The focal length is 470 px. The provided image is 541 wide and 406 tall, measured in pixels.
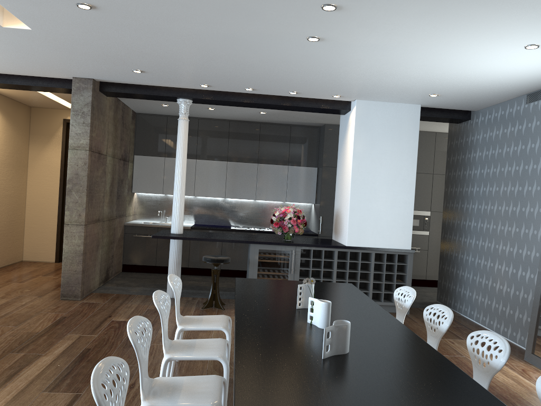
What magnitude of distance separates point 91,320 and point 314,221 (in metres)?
5.02

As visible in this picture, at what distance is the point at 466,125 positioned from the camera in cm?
712

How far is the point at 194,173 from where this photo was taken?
357 inches

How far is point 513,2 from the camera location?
125 inches

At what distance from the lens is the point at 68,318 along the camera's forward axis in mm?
5473

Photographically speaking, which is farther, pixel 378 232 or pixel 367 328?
pixel 378 232

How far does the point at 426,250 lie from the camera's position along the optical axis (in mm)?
9038

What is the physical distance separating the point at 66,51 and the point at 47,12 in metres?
1.16

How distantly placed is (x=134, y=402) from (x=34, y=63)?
4.28 m

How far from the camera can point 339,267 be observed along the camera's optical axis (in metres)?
6.95

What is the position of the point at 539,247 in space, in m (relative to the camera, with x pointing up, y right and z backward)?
(-0.50, 3.01, -5.24)

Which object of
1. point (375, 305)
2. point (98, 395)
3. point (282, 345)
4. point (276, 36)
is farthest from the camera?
point (276, 36)

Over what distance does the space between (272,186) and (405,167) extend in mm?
3164

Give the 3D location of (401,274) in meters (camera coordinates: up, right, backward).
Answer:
(-1.02, 1.88, -6.71)

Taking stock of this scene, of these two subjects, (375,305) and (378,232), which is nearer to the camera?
(375,305)

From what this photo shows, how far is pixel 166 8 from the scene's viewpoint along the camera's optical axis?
368 centimetres

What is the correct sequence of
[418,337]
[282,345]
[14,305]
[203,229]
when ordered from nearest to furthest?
1. [282,345]
2. [418,337]
3. [14,305]
4. [203,229]

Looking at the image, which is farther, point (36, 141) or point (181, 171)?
point (36, 141)

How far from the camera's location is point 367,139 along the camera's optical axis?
21.6 ft

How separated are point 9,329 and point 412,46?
4.92 m

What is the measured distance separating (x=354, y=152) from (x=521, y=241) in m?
2.37

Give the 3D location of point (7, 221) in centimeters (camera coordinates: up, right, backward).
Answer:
(-33, -472, -839)

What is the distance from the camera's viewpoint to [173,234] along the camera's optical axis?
6632mm
